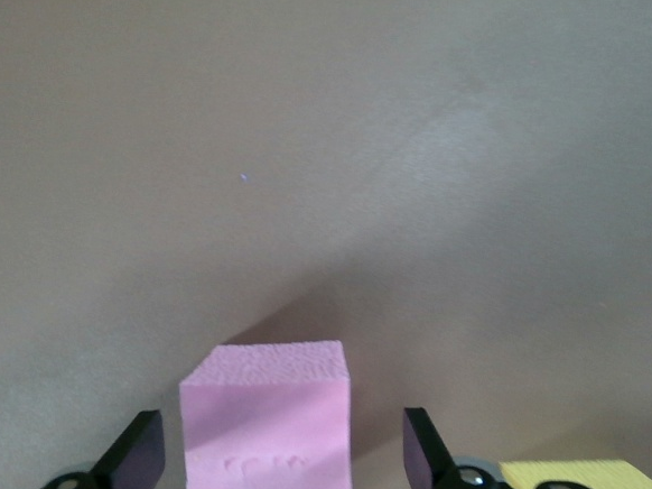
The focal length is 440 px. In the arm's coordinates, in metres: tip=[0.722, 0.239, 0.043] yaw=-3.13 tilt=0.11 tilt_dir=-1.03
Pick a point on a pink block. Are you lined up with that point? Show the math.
Pink block: at (266, 407)
Going straight down, the gripper lands at: (283, 418)
Offset right in the image ≈ -0.004 m
Offset up in the image ≈ 0.009 m
Image right, in the arm's axes = (cos(yaw), sin(yaw)) = (cos(-3.13), sin(-3.13)) = (-1.000, -0.012)
Image up, in the arm's axes = (-sin(yaw), cos(yaw)) = (0.012, -1.000)
Move = offset right × image right + offset up × image up = -0.004 × (-1.000, -0.012) + 0.009 × (0.012, -1.000) = (0.004, -0.009) m
Goal = tip + move = (0.722, 0.239) + (0.004, -0.009) = (0.726, 0.230) m
Length of the move = √(0.004² + (-0.009)²) = 0.010 m
Lined up (within 0.02 m)? 0.010 < 0.02, so yes
